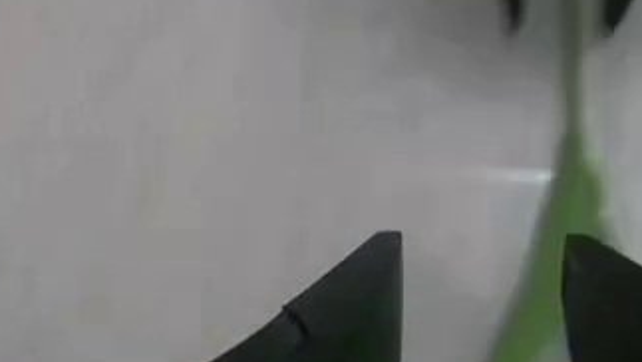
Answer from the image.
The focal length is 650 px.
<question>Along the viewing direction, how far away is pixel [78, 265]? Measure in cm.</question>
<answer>24.4 centimeters.</answer>
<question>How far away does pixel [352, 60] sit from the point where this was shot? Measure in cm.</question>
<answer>24.1 centimeters.</answer>
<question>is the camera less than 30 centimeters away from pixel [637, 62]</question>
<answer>Yes.</answer>
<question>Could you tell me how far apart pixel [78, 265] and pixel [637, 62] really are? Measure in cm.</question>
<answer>21.7 centimeters.</answer>
